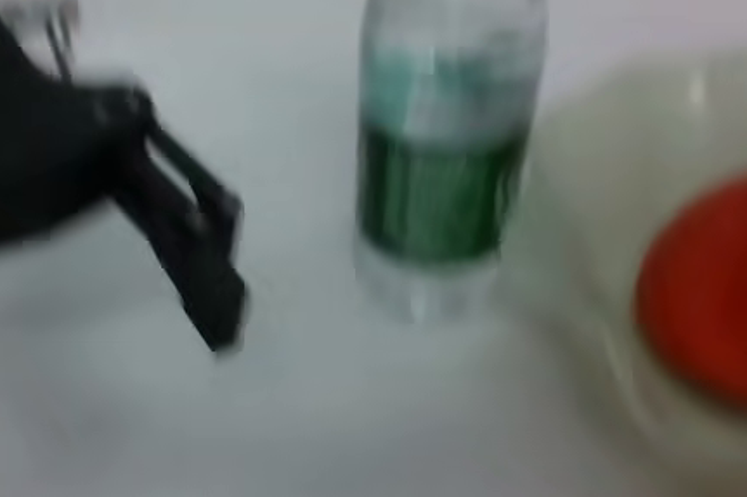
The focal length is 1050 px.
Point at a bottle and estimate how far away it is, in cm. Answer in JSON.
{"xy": [454, 19], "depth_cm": 32.1}
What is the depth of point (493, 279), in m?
0.40
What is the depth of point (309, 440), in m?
0.36
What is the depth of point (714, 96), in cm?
42.7
